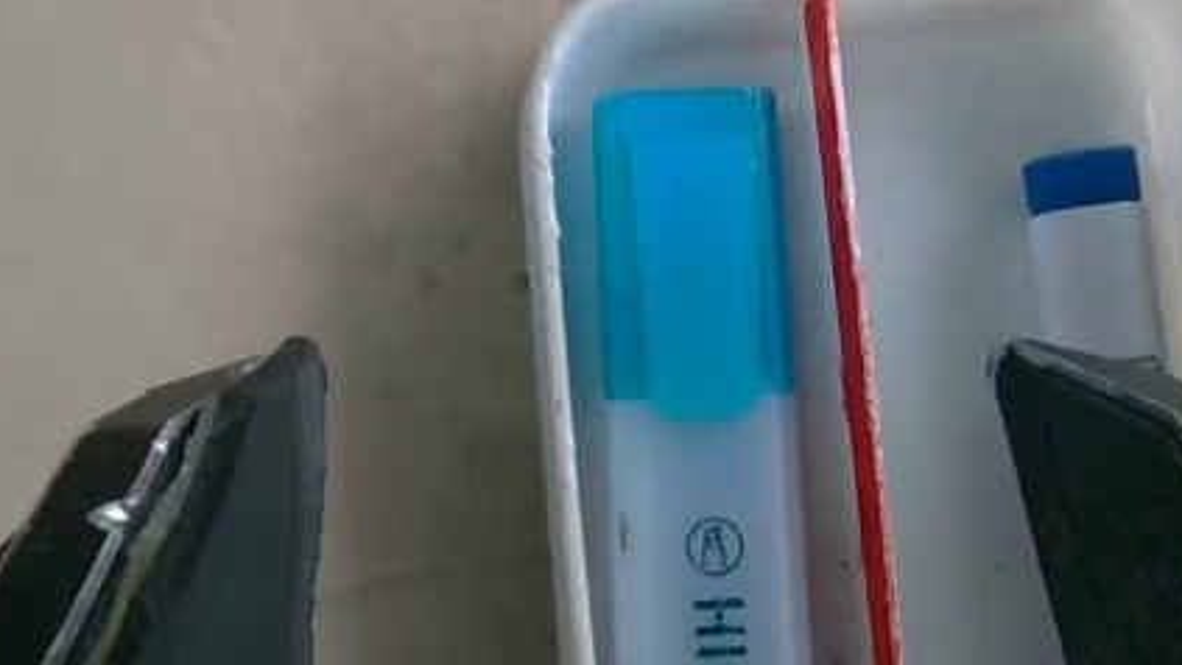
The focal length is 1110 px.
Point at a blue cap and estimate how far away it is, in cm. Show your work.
Pixel: (694, 300)
Opposite edges: (684, 90), (700, 419)
Span in the image = √((700 - 684)² + (419 - 90)²) = 329 px
Actual span ≈ 3.9 cm
Depth = focal length · actual span / span in the image = 1110 · 3.9 / 329 = 13.2 cm
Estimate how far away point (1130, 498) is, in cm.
7.8
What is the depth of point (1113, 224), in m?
0.132
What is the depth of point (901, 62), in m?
0.139
